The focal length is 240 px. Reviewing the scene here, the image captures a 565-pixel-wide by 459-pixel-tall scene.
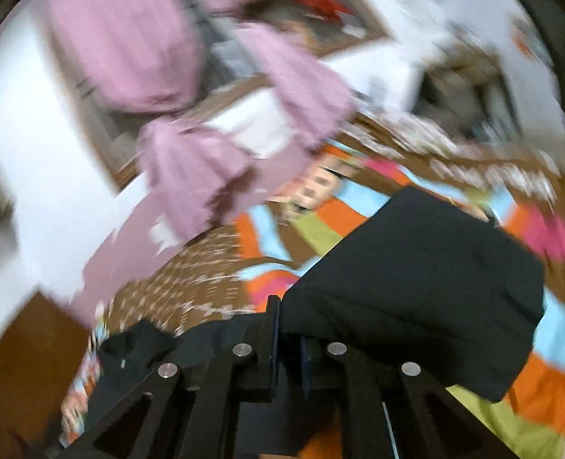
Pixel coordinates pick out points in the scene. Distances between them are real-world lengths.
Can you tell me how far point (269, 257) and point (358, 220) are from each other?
23.7 cm

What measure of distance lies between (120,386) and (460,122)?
1.322 m

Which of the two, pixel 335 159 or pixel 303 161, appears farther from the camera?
pixel 303 161

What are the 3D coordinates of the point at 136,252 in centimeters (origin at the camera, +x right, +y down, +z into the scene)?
(-70.1, 10.5, 99.2)

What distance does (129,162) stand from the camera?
866mm

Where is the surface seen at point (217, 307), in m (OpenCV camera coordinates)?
(-0.120, 0.142, 0.412)

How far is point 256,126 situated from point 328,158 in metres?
0.341

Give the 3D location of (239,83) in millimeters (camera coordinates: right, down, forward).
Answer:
(-186, -629, 881)

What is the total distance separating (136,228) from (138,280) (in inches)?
10.65

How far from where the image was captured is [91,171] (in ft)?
2.649

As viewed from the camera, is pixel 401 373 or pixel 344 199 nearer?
pixel 401 373

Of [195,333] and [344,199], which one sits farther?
[344,199]

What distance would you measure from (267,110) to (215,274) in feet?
2.499

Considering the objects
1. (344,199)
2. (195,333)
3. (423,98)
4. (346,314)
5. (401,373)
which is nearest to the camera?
(401,373)

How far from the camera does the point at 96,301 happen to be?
980 millimetres

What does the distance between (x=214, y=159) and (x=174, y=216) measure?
296 mm

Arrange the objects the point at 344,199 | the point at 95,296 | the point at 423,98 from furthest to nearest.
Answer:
the point at 95,296 > the point at 423,98 > the point at 344,199

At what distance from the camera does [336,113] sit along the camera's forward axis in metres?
0.927

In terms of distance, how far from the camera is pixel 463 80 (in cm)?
72.0

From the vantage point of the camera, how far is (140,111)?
76.3 centimetres

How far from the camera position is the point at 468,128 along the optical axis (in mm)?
679

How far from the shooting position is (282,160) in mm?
1035

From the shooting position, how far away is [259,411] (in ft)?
0.486
